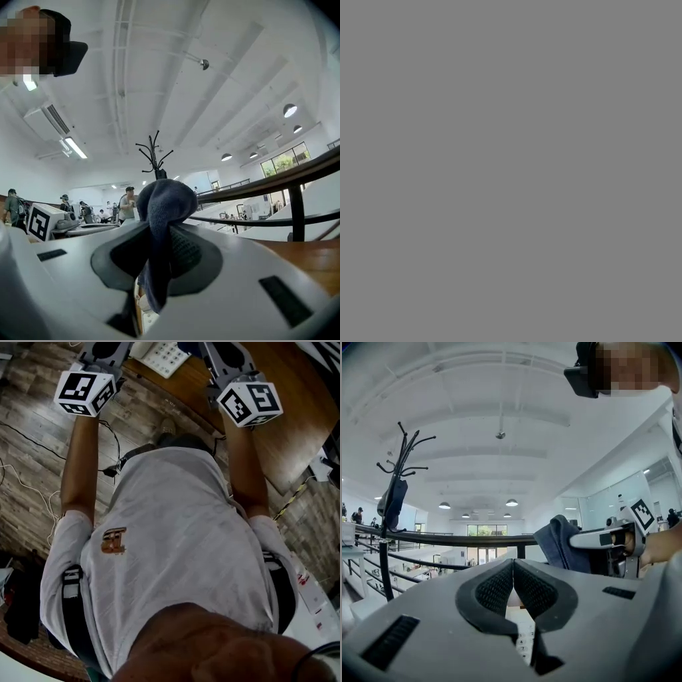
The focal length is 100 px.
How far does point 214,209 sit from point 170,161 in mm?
3603

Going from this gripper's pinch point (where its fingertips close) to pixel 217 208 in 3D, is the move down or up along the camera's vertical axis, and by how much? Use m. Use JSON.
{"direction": "down", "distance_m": 2.108}

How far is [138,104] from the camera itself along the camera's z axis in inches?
115.02

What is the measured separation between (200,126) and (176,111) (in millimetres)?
1608

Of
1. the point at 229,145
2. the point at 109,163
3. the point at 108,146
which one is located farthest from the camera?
the point at 229,145

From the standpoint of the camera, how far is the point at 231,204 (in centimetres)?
548.7

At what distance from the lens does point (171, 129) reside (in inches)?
176.85

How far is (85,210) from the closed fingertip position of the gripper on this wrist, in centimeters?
247.6

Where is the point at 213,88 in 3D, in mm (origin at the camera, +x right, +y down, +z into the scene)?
(1640, -2919, 2960)

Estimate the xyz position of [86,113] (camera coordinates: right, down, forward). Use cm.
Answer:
(-265.5, -189.6, 235.6)

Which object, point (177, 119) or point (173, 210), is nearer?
point (173, 210)

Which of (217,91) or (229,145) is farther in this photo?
(229,145)

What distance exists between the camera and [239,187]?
54.4cm

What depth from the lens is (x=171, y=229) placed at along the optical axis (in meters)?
0.090

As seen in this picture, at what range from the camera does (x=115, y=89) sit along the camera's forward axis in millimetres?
2016

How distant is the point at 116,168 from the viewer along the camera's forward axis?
483.3 centimetres

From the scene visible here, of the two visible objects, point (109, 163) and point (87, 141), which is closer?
point (87, 141)

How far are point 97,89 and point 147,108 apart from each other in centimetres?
171.8

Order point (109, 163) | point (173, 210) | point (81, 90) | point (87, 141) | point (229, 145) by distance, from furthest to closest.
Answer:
point (229, 145)
point (109, 163)
point (87, 141)
point (81, 90)
point (173, 210)

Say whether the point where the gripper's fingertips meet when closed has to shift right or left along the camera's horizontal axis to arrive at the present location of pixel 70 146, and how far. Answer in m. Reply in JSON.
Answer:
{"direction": "left", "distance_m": 3.415}

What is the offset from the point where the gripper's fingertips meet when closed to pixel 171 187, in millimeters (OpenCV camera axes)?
(22, -36, 5)

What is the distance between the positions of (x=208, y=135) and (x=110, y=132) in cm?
486.1

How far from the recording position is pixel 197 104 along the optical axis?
3.533 metres

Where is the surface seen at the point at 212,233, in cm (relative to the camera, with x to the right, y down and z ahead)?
(3.5, 5.1, 7.0)

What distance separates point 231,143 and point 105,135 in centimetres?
706.3

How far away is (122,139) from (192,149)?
3966 mm

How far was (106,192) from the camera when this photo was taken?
4.918 m
